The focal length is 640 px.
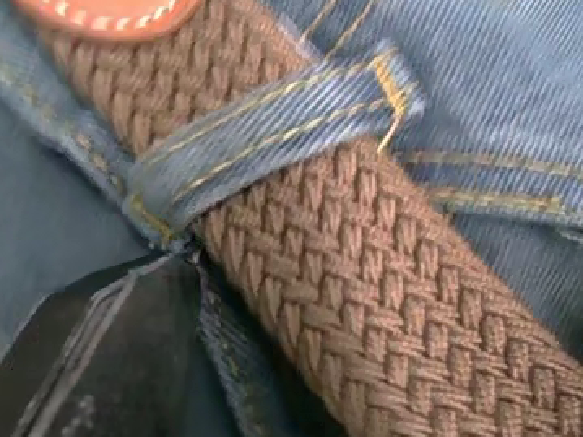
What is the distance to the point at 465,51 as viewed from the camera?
104 mm

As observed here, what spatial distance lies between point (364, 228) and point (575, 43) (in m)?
0.057

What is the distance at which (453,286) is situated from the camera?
0.083 metres

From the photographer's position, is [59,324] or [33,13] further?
[33,13]

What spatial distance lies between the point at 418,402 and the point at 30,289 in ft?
0.203

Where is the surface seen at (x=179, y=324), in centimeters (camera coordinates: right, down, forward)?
(-1.4, 1.4, 8.6)

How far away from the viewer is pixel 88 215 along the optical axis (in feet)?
0.339

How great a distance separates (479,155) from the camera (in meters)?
0.097

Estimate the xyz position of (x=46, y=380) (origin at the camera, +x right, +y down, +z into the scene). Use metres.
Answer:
(-0.023, 0.016, 0.065)

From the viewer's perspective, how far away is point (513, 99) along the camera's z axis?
0.102 meters

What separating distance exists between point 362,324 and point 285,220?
0.018 metres

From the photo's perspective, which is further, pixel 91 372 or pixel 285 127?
pixel 285 127

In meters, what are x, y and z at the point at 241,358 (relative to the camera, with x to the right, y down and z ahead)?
(-0.007, 0.020, 0.094)

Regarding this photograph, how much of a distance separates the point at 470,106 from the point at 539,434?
52 mm

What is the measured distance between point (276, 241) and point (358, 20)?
42 millimetres

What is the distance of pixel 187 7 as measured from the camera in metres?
0.100

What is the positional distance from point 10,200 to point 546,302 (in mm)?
85

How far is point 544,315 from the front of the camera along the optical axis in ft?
0.314

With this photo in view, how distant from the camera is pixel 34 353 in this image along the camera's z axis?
0.223 ft

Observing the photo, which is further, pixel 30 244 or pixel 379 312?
pixel 30 244

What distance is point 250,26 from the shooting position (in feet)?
0.329
